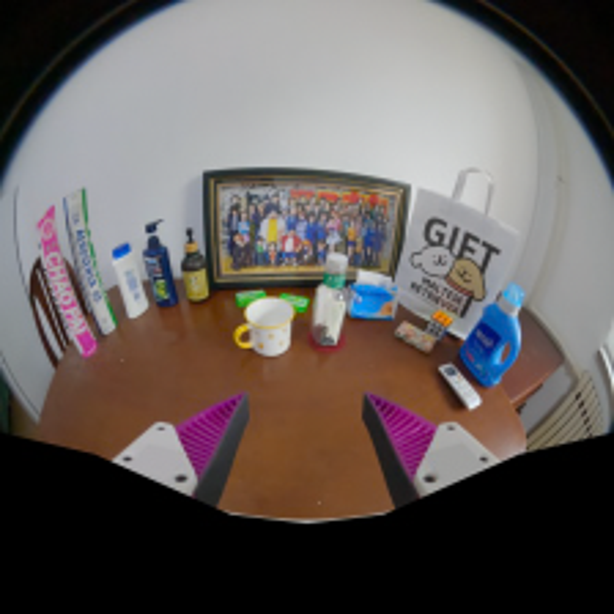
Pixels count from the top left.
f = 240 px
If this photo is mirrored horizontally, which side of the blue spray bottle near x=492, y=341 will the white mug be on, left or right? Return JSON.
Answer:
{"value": "right"}
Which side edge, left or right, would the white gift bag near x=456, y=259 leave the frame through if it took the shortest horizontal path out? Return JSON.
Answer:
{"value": "right"}
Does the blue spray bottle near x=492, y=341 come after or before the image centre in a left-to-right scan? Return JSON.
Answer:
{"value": "after"}
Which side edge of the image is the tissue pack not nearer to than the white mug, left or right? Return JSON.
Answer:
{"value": "left"}
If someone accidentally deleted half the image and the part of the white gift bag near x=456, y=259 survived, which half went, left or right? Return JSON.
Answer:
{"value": "left"}
